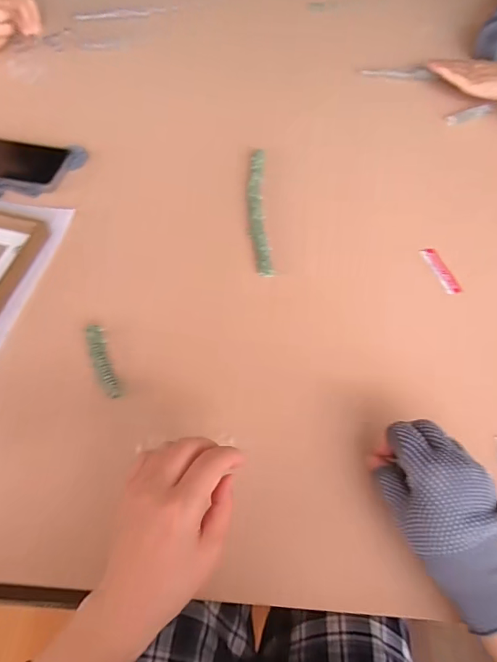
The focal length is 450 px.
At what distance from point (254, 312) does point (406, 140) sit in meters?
0.41

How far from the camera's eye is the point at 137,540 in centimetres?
29.3

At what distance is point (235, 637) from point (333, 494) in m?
0.25

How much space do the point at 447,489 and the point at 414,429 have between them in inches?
2.05

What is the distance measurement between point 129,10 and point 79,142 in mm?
392

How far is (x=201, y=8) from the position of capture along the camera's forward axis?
840mm

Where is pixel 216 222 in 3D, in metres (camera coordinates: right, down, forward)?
(-0.040, -0.137, 0.563)

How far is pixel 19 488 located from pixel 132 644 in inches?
6.44

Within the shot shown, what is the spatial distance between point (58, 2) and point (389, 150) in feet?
2.18

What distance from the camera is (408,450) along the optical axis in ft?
1.12

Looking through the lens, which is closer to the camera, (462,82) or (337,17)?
(462,82)

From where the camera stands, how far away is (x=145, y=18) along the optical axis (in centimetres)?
81.9

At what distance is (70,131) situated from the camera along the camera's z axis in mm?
631

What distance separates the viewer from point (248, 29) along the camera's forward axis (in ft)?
2.66

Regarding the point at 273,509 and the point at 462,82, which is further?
the point at 462,82

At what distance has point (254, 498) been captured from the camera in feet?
1.28

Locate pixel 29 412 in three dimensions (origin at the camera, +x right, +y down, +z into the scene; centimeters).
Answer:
(-19.6, 7.3, 40.1)

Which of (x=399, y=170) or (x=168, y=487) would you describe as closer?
(x=168, y=487)

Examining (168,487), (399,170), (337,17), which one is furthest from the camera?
(337,17)

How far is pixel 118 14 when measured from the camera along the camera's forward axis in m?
0.82

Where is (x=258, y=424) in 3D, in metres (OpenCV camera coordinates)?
(0.010, 0.089, 0.429)

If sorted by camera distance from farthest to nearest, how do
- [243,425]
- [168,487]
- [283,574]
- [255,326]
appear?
[255,326] > [243,425] > [283,574] > [168,487]

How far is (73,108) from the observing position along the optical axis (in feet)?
2.20
